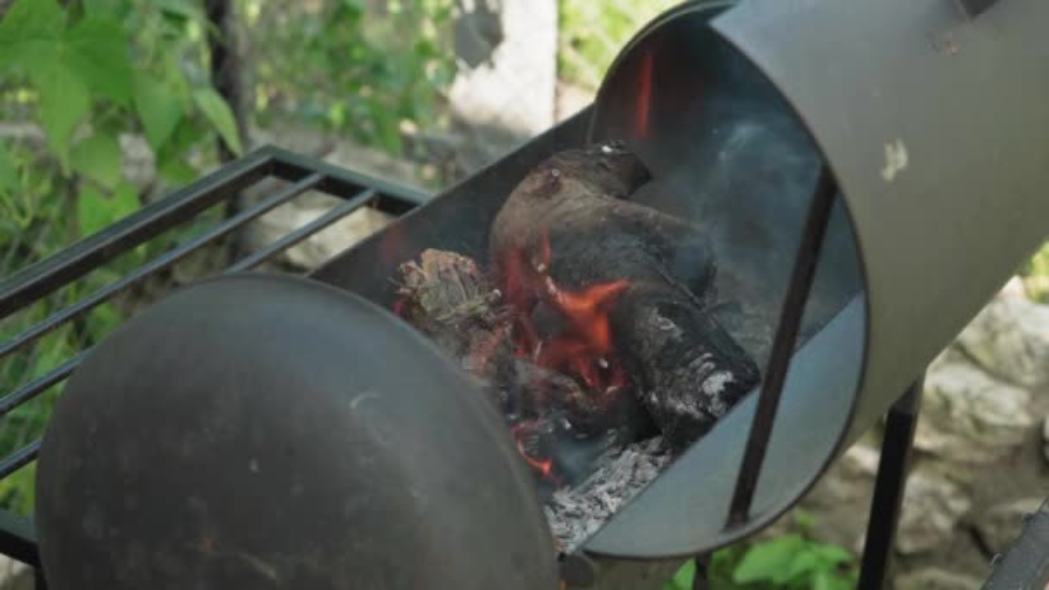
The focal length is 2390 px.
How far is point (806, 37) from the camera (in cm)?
179.9
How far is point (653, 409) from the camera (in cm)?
217.4
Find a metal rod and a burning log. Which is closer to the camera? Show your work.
Metal rod: at (782, 347), depth ≈ 186.5 cm
Burning log: at (618, 290), depth ≈ 224.3 cm
Comparison: 186.5 < 224.3
Answer: metal rod
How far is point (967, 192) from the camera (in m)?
1.88
